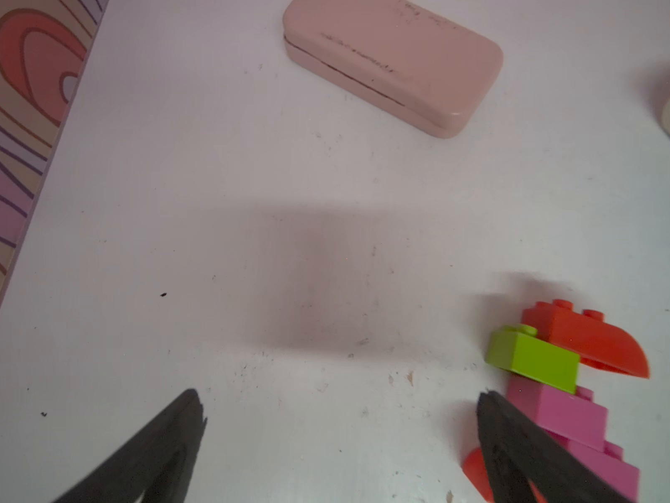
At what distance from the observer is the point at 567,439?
13.8 cm

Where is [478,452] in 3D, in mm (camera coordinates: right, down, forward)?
(82, 108, 162)

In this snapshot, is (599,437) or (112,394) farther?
(112,394)

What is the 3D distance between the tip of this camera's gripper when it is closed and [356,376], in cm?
8.7

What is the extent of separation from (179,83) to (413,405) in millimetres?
301

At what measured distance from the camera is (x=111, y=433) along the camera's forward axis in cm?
18.1

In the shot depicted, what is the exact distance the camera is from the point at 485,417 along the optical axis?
9.0 centimetres

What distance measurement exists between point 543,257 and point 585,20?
20.0cm

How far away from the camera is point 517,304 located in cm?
18.1

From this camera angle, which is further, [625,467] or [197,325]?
[197,325]

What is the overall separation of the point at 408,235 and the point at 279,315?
0.10 metres

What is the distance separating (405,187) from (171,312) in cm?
18.7

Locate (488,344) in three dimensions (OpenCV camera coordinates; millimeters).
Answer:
(96, 55, 177)

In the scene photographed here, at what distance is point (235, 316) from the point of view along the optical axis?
0.19m

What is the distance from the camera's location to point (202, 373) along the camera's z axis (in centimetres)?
18.6

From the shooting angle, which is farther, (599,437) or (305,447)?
(305,447)

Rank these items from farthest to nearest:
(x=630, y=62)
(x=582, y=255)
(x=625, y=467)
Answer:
(x=630, y=62), (x=582, y=255), (x=625, y=467)

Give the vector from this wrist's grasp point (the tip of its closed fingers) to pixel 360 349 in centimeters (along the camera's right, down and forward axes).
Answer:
(1.6, 1.0, 8.6)

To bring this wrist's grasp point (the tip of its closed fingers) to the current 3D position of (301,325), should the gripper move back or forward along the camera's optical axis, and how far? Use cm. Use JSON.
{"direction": "forward", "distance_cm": 9.3}

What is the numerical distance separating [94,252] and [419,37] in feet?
0.92

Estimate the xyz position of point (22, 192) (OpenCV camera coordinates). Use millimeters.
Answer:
(-270, -48, 241)

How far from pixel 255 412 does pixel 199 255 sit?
10.8 centimetres

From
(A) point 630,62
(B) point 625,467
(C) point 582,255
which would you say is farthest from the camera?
(A) point 630,62

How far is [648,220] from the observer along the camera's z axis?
18.8cm

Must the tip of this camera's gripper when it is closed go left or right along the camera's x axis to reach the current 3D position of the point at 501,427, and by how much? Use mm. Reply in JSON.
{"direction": "right", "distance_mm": 48}

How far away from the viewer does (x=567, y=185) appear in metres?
0.20

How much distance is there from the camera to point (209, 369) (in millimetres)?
186
